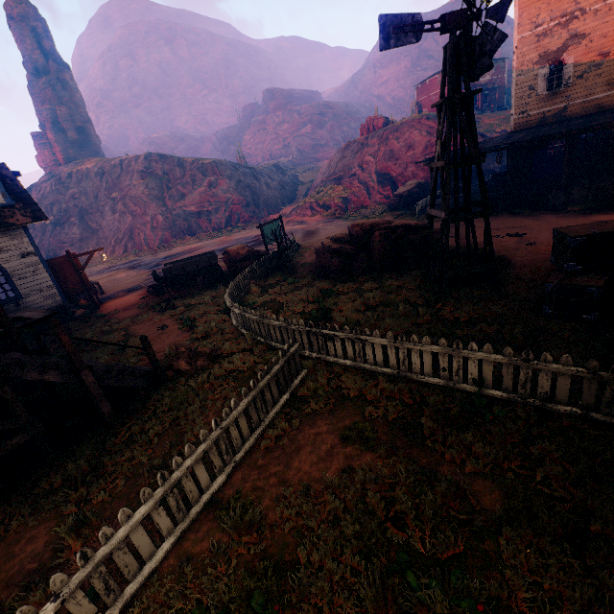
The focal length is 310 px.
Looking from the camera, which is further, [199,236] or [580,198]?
[199,236]

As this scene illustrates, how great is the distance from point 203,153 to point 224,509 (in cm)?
8988

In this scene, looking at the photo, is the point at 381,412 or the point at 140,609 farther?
the point at 381,412

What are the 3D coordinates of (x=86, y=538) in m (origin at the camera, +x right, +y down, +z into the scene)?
(-3.24, 3.41, 4.52)

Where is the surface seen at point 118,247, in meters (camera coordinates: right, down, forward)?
(-25.10, -7.98, 40.88)

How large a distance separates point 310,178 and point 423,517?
2319 inches

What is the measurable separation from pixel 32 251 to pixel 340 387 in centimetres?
1646

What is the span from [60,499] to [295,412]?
13.5ft

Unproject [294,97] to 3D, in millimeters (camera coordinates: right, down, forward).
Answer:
(-3246, -52534, 76938)

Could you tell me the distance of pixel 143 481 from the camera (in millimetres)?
5289

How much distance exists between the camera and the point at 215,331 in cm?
1045

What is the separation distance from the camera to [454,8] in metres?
76.9

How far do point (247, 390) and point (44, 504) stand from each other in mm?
3942

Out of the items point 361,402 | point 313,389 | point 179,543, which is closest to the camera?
point 179,543

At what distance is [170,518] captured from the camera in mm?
4543

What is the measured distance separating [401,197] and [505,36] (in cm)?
2039

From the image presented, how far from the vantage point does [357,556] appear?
3.59m

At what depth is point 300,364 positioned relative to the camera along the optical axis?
7504mm

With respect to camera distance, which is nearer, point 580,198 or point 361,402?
point 361,402

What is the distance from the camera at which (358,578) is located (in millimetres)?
3229

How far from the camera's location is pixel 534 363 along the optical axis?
4.70 metres

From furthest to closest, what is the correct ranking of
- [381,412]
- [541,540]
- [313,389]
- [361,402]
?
[313,389], [361,402], [381,412], [541,540]

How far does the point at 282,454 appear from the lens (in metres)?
5.20
